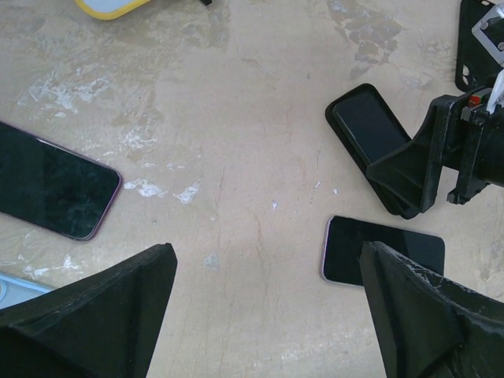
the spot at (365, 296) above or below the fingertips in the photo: Below.
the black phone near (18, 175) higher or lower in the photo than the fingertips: Higher.
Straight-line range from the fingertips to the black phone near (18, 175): 10 inches.
